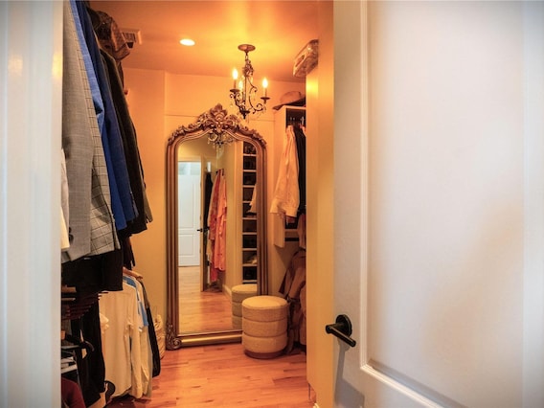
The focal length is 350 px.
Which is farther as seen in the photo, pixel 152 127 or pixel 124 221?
pixel 152 127

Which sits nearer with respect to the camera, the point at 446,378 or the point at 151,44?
the point at 446,378

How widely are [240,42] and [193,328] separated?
2608mm

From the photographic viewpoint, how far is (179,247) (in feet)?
11.1

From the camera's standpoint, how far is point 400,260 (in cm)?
75

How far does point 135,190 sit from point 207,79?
242 cm

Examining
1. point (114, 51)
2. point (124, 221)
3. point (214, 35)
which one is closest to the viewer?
point (124, 221)

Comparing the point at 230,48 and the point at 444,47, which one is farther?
the point at 230,48

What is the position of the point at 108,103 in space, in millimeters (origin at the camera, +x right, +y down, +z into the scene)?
(-499, -307, 1088)

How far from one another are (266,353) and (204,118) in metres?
2.23

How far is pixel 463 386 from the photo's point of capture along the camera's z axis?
0.61 m

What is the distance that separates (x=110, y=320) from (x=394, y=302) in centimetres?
184

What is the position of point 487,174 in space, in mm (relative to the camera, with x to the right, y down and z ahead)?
(361, -49, 574)

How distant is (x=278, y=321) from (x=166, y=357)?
3.39 ft

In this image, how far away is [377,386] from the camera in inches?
31.2

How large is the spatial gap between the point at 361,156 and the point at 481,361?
50 cm

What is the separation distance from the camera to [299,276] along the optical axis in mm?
3251

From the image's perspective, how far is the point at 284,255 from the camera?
11.8 ft

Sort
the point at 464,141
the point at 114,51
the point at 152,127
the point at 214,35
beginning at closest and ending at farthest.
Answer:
the point at 464,141
the point at 114,51
the point at 214,35
the point at 152,127

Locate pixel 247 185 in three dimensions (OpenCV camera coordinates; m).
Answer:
(-0.24, -0.19, 3.55)

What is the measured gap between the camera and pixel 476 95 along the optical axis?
590 mm

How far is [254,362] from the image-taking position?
2946mm

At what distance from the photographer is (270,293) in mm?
3553
